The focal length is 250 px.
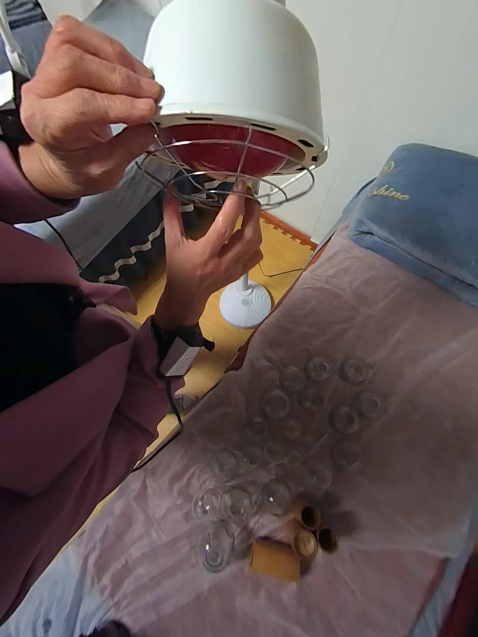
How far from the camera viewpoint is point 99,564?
55.9 cm

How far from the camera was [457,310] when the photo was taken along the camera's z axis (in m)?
0.742

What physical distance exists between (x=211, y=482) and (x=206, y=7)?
2.451 ft

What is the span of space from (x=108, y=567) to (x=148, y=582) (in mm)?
96

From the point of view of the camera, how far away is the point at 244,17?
174 millimetres

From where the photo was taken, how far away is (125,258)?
123.5cm

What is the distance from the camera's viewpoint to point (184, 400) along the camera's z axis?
1172mm

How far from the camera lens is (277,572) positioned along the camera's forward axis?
1.789ft

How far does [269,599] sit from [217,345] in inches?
37.96

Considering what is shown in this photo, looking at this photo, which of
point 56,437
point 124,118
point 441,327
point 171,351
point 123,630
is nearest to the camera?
point 124,118

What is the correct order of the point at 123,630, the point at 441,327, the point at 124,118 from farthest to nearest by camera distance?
1. the point at 441,327
2. the point at 123,630
3. the point at 124,118

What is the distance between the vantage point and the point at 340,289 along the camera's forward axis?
0.788 meters

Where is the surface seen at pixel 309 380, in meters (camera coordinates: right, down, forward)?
(0.181, 0.159, 0.645)

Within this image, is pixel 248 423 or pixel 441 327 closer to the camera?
pixel 248 423

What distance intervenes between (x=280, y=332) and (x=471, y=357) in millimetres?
519

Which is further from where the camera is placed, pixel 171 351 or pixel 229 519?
pixel 229 519

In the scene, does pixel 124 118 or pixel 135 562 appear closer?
pixel 124 118

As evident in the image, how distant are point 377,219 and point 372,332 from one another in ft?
1.123

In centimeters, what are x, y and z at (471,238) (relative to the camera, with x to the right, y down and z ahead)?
(65.8, -22.7, 71.1)

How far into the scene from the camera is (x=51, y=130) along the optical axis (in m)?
0.175

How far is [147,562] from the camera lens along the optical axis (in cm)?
55.8

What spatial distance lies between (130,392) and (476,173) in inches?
42.85

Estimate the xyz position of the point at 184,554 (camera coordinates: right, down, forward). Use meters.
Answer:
(-0.123, 0.528, 0.562)
